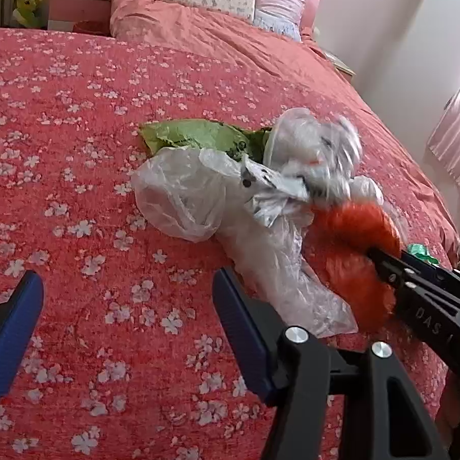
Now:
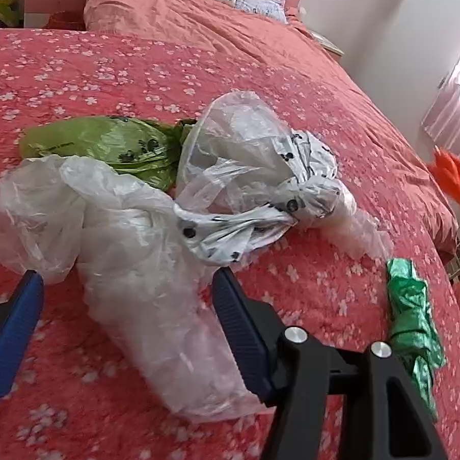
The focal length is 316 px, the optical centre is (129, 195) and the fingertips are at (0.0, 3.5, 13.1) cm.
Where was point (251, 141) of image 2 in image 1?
[309, 148]
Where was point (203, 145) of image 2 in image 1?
[279, 148]
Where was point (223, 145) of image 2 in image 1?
[291, 150]
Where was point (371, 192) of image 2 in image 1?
[390, 195]
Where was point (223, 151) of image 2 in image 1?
[291, 155]
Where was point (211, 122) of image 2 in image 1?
[282, 131]
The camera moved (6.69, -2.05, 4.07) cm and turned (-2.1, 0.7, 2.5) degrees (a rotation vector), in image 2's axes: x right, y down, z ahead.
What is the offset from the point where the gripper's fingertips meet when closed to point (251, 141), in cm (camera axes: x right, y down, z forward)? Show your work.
Match in image 1: (309, 148)
Lens distortion: too large to triangulate
Estimated depth ≈ 18.0 cm
Right of the camera ≈ 7.4 cm
Down from the camera ≈ -3.3 cm
Offset = (right, down, depth) - fingertips = (7.4, -3.3, 18.0) - (0.0, 3.5, 13.1) = (7.4, -6.8, 4.9) cm
Between the fingers? no
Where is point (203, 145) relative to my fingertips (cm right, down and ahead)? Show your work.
Match in image 1: (279, 148)
Lens distortion: too large to triangulate
Estimated depth ≈ 17.8 cm
Right of the camera ≈ 4.3 cm
Down from the camera ≈ -2.9 cm
Offset = (right, down, depth) - fingertips = (4.3, -2.9, 17.8) - (0.0, 3.5, 13.1) = (4.3, -6.4, 4.7) cm
Between the fingers? no
